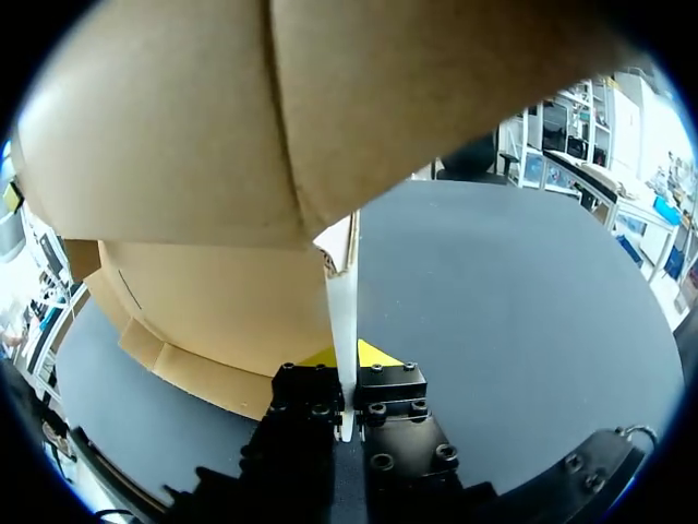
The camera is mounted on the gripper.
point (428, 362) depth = 6.0 in
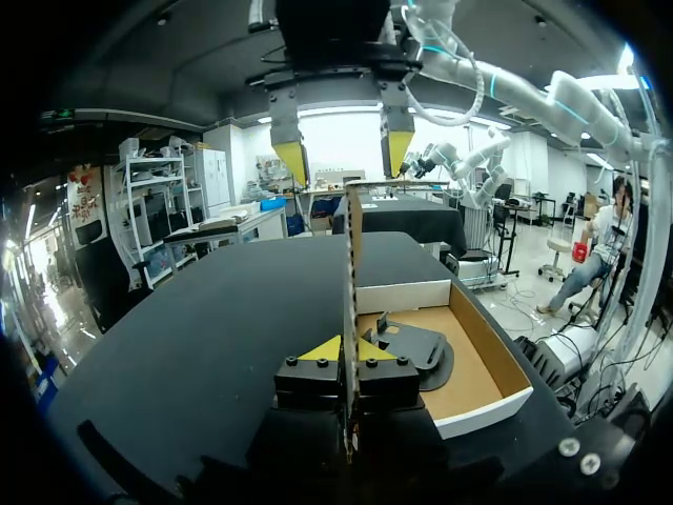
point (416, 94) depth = 129.9 in
